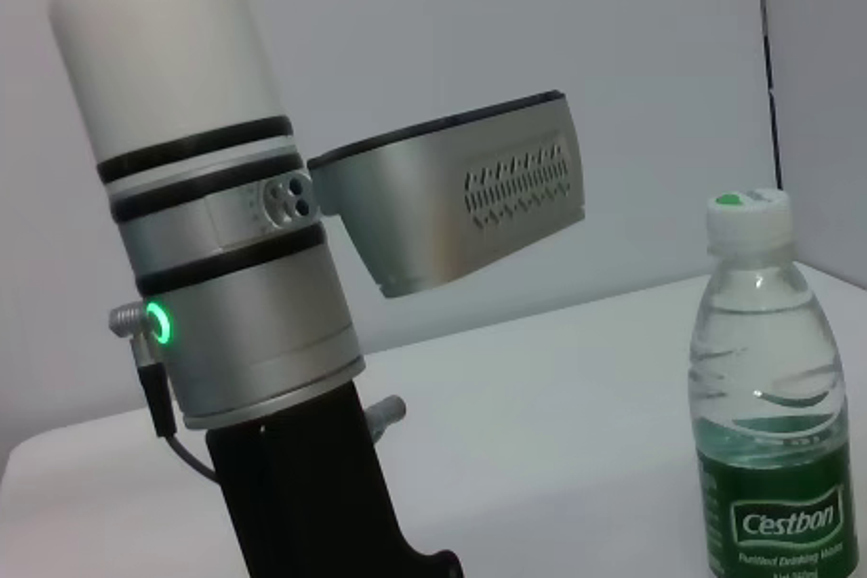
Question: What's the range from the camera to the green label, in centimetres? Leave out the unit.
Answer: 43.4

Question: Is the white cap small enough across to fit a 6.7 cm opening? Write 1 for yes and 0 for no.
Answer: 1

